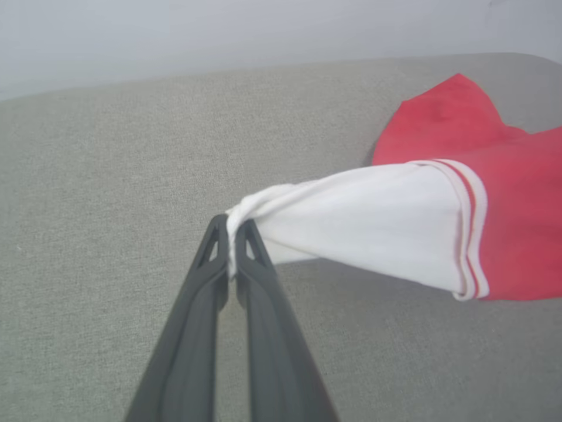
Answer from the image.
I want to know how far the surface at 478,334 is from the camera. Approx. 26.2 cm.
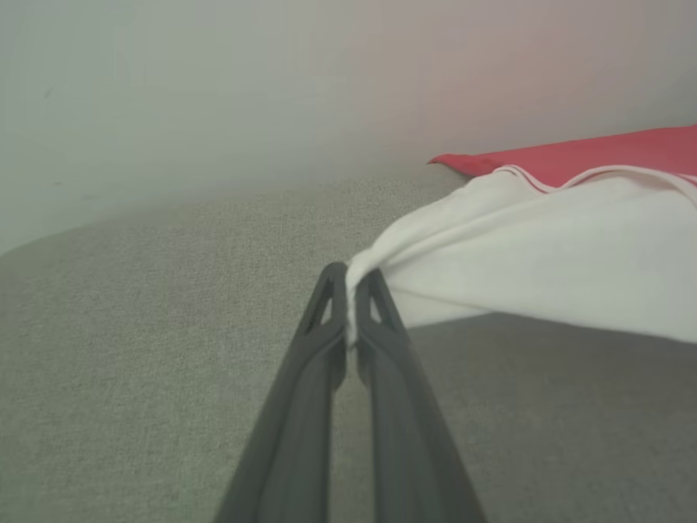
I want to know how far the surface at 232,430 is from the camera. Approx. 19.4 cm.
